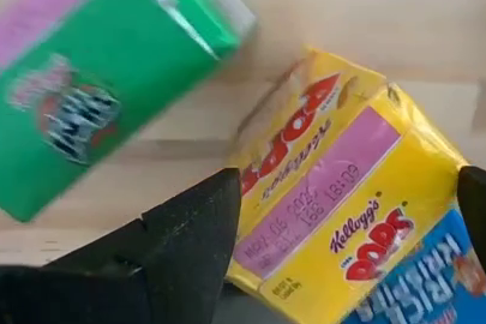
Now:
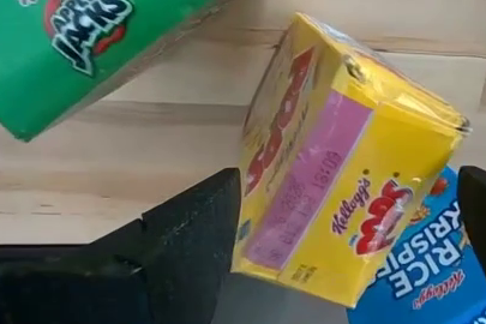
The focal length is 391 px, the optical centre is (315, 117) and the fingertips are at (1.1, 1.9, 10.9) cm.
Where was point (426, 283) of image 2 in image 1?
[421, 322]
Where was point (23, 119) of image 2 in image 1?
[21, 204]
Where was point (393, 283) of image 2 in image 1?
[389, 320]
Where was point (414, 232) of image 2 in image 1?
[408, 265]
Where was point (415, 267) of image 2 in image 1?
[410, 303]
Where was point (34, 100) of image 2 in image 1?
[31, 188]
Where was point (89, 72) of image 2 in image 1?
[83, 162]
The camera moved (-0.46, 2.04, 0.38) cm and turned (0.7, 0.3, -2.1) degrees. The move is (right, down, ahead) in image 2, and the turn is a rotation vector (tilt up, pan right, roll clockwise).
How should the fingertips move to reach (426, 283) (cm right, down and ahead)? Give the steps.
In image 1: (421, 322)
Lens distortion: small
Corrected for the turn = (421, 322) rotated by (-0.7, -0.3, 2.1) degrees = (412, 332)
Parallax in y = 332 - 283 = 49 px
Pixels from centre = 332 - 117 = 215 px
Depth = (focal length × move down - pixels from centre × move ahead) / parallax = (391 × 2.04 - 215 × 0.38) / 49 = (797.64 - 81.7) / 49 = 715.94 / 49 = 14.6 cm
Right of the camera = (x - centre x) × depth / focal length = (426 - 315) × 14.6 / 391 = 4.1 cm
Down from the camera = (y - centre y) × depth / focal length = (283 - 117) × 14.6 / 391 = 6.2 cm
Offset = (right, down, depth) - fingertips = (4.1, 6.2, 14.6) - (1.1, 1.9, 10.9) = (3.0, 4.3, 3.7) cm
Is that point where the fingertips would close? no
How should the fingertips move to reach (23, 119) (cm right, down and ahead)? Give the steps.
In image 1: (21, 204)
Lens distortion: small
Corrected for the turn = (21, 204) rotated by (-0.7, -0.3, 2.1) degrees = (14, 198)
Parallax in y = 198 - 119 = 79 px
Pixels from centre = 198 - 117 = 81 px
Depth = (focal length × move down - pixels from centre × move ahead) / parallax = (391 × 2.04 - 81 × 0.38) / 79 = (797.64 - 30.78) / 79 = 766.86 / 79 = 9.7 cm
Right of the camera = (x - centre x) × depth / focal length = (23 - 315) × 9.7 / 391 = -7.2 cm
Down from the camera = (y - centre y) × depth / focal length = (119 - 117) × 9.7 / 391 = 0.0 cm
Offset = (right, down, depth) - fingertips = (-7.2, 0.0, 9.7) - (1.1, 1.9, 10.9) = (-8.3, -1.9, -1.2) cm
Is that point where the fingertips would close? no
